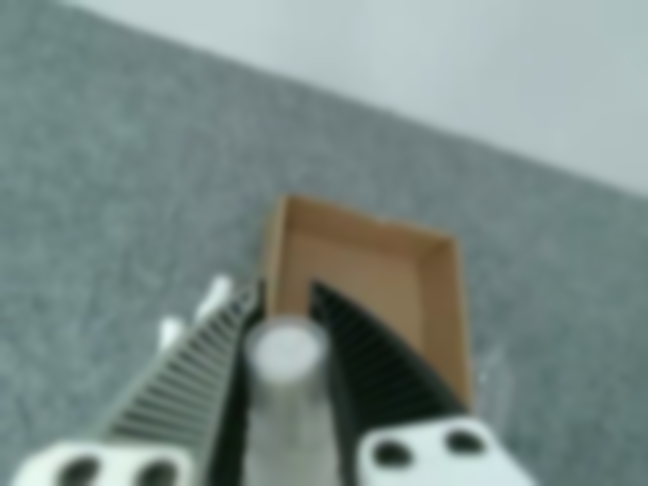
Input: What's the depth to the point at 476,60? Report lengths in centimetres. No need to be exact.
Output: ~53 centimeters
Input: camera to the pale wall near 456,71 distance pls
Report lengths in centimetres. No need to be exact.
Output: ~54 centimeters
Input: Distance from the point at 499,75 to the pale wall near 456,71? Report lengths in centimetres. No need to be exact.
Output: ~5 centimeters
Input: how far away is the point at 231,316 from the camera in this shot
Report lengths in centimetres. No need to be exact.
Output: ~12 centimeters
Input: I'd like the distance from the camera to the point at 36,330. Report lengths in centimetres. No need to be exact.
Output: ~33 centimeters
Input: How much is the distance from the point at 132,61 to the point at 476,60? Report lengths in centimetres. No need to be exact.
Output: ~38 centimeters
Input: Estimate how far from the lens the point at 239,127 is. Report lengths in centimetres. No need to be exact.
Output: ~48 centimeters
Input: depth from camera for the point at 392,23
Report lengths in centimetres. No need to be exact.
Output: ~50 centimeters
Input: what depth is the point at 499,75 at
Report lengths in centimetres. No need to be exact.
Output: ~54 centimeters
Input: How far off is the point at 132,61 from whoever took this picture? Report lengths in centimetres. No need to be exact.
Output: ~48 centimeters
